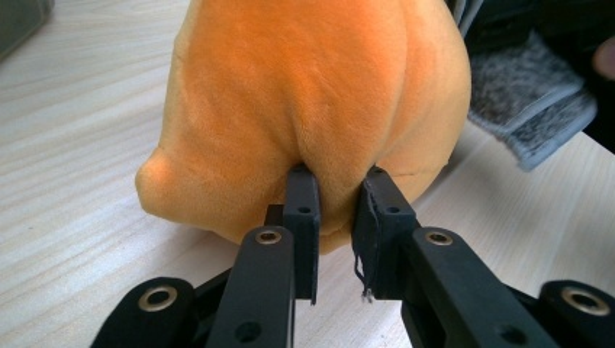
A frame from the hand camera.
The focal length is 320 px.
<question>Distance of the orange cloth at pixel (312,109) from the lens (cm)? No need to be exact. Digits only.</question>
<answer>8</answer>
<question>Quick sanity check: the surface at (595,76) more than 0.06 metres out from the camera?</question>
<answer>Yes.</answer>
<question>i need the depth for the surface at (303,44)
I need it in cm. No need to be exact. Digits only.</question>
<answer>8</answer>
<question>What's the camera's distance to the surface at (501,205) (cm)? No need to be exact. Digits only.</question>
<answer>23</answer>
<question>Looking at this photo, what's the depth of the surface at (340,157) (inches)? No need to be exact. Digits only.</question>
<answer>3</answer>
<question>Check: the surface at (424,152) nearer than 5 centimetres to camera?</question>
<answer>No.</answer>
